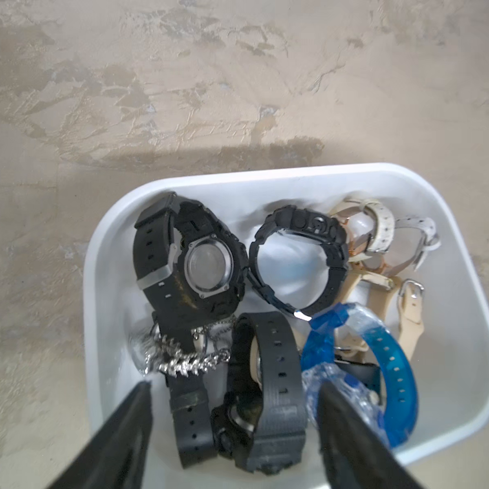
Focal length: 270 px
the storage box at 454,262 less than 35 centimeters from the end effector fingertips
Yes.

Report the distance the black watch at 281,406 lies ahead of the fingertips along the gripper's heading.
Around 0.8 inches to go.

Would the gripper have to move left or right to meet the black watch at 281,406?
My answer: right.

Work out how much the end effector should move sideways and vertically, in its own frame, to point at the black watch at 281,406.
Move 0.9 inches right and 1.5 inches down.

